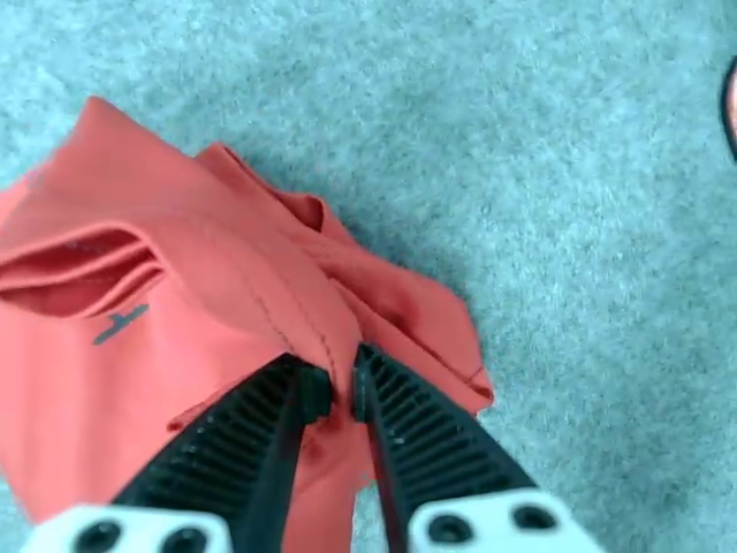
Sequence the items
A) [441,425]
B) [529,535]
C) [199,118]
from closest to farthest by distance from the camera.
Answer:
[529,535] → [441,425] → [199,118]

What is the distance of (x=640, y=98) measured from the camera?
0.206m

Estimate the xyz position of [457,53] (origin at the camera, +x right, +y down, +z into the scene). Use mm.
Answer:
(39, -81, 198)

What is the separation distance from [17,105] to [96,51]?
0.035 meters

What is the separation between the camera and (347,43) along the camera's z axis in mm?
194

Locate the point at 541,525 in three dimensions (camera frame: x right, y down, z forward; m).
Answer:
(0.027, 0.037, 0.075)

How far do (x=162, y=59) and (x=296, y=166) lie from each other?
6.2cm

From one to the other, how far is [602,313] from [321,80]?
14.2cm

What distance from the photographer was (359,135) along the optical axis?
0.642 feet

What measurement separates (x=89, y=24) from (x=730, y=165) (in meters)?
0.248

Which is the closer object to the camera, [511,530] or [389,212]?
[511,530]

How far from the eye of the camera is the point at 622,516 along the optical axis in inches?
8.28

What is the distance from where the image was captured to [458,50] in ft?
0.649

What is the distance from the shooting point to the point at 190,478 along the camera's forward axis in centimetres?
8.3

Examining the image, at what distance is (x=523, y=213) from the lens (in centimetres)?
20.3

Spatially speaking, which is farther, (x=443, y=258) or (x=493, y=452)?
(x=443, y=258)

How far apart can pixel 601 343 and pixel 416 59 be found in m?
0.132

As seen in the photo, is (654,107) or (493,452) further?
(654,107)

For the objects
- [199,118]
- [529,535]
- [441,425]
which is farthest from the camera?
[199,118]

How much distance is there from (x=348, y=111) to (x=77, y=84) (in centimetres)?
9.9

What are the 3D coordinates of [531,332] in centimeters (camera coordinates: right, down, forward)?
(6.9, 2.5, 20.5)

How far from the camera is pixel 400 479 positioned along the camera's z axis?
84 mm

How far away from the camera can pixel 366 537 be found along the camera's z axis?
20.3 cm
